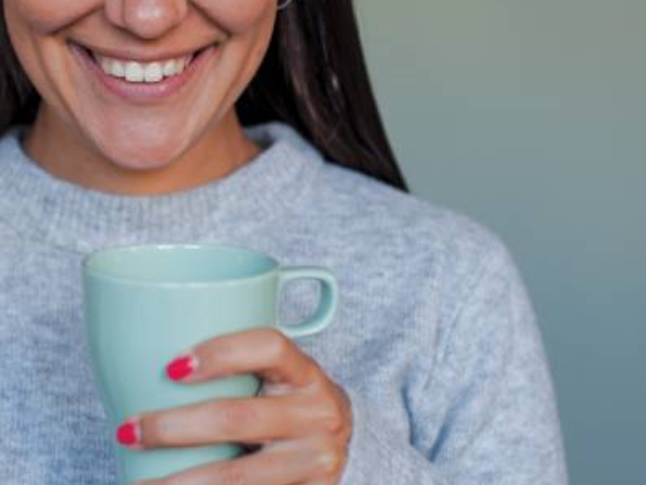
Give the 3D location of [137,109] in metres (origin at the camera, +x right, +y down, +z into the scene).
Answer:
(-0.13, -0.09, 1.19)

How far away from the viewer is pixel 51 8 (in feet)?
3.74

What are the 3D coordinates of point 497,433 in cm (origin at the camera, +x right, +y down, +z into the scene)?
(12, 13, 119)

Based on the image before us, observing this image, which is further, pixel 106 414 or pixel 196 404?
pixel 106 414

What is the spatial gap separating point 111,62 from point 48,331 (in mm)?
212

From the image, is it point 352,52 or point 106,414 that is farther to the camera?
point 352,52

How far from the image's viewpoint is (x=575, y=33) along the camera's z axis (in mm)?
3597

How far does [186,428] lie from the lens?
928mm

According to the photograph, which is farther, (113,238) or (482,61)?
(482,61)

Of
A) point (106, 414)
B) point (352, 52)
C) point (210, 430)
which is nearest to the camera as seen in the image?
point (210, 430)

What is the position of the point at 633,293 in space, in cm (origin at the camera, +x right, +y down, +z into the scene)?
(64, 11, 367)

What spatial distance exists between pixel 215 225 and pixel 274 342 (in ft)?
1.29

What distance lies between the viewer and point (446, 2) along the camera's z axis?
356 cm

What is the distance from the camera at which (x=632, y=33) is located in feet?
11.8

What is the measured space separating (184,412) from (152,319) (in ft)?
0.18

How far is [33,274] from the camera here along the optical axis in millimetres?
1279

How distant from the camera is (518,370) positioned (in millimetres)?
1216

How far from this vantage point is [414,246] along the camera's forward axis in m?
1.26

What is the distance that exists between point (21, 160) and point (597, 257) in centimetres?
246

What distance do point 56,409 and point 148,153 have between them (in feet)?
0.64

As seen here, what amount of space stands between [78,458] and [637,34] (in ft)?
8.50

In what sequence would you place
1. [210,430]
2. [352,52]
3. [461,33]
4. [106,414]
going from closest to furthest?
[210,430], [106,414], [352,52], [461,33]

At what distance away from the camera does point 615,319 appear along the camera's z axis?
366 cm
